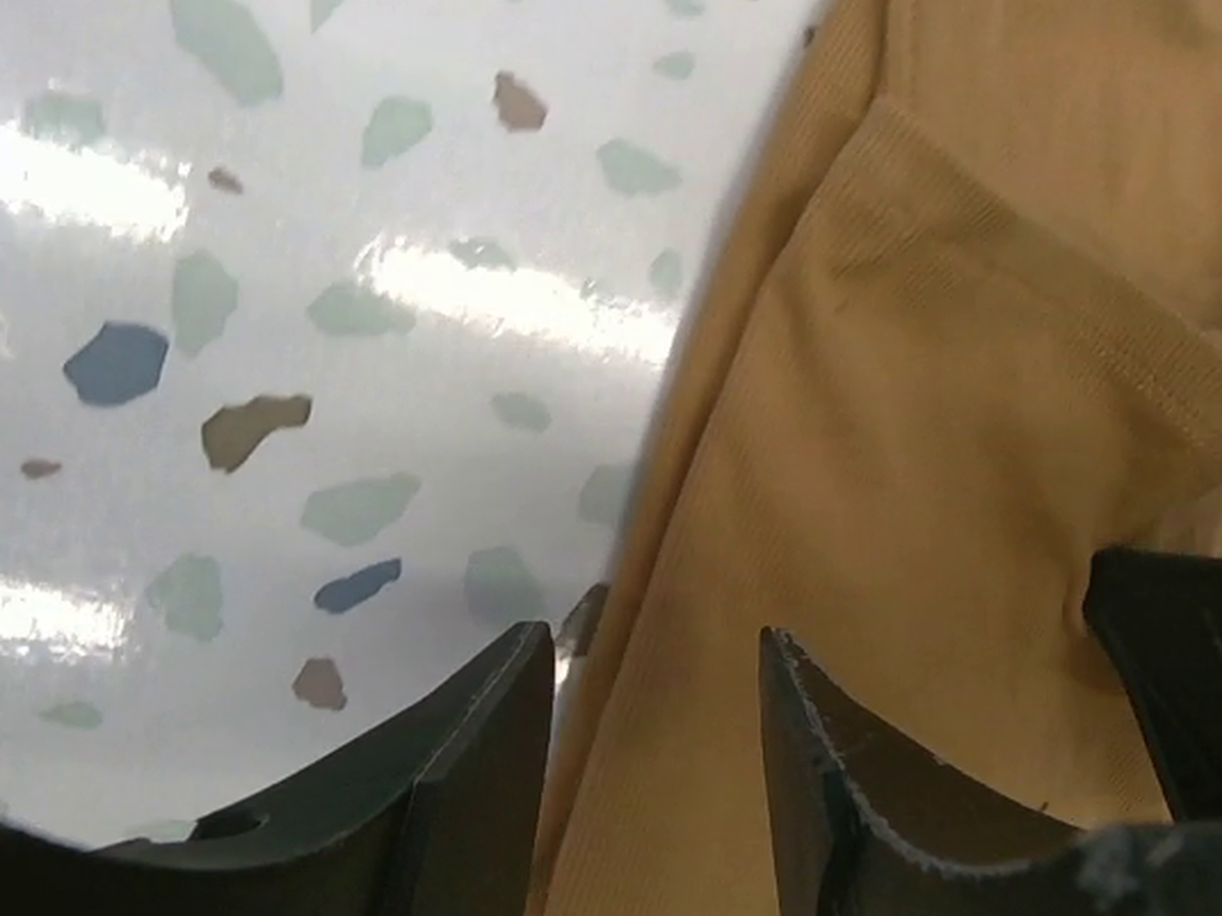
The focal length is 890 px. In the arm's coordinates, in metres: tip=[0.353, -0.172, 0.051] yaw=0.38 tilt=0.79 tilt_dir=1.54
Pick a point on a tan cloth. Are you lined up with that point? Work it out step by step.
Tan cloth: at (1070, 245)
Going straight down, the gripper lands at: (601, 604)
Offset right in the picture ~ 0.096 m
Offset up in the picture ~ 0.073 m
Picture right, in the arm's axes = (cos(yaw), sin(yaw)) = (cos(0.38), sin(0.38)) = (0.929, 0.371)
Picture up, in the arm's axes = (-sin(yaw), cos(yaw)) = (-0.371, 0.929)
Move = offset right * picture right + offset up * picture up = 0.096 * (0.929, 0.371) + 0.073 * (-0.371, 0.929) = (0.062, 0.103) m
Target = tip + move = (0.353, -0.172) + (0.062, 0.103) = (0.415, -0.069) m
Length of the move = sqrt(0.062**2 + 0.103**2) = 0.120 m
Lined up (within 0.02 m)? 0.120 >= 0.02, so no
